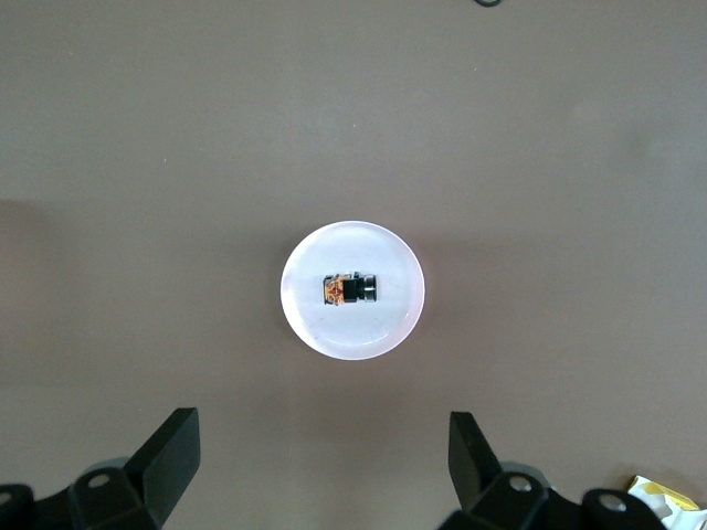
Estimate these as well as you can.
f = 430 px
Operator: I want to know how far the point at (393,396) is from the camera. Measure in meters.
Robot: Roughly 0.596 meters
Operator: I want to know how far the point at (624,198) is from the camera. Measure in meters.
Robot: Roughly 0.543 meters
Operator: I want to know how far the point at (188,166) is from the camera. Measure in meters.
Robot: Roughly 0.539 meters
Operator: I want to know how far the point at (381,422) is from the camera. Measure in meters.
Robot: Roughly 0.603 meters
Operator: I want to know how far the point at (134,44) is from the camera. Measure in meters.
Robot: Roughly 0.512 meters
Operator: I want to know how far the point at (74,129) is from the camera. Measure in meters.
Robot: Roughly 0.531 meters
